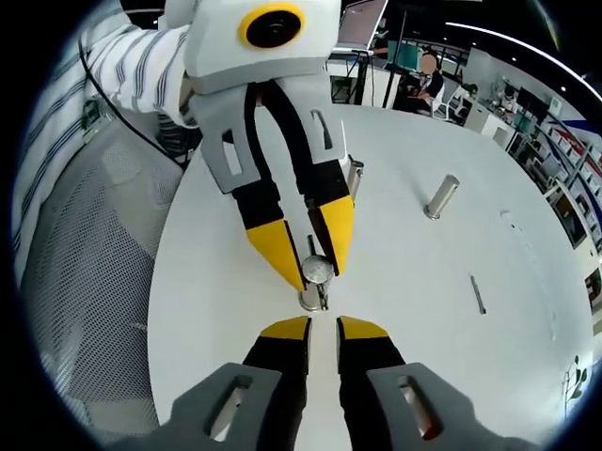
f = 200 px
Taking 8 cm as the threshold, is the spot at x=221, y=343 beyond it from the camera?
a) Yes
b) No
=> a
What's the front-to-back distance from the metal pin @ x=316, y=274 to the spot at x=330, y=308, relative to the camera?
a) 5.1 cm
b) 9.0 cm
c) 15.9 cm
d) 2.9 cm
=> a
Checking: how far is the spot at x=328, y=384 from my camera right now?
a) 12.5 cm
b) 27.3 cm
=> a
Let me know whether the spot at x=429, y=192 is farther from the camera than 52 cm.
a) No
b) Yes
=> a
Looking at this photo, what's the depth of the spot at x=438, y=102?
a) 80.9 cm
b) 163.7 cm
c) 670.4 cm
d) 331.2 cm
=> b
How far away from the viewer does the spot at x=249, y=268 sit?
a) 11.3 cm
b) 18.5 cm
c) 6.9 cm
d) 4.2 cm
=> b
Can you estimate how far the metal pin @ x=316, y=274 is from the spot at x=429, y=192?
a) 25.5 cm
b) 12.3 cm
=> a
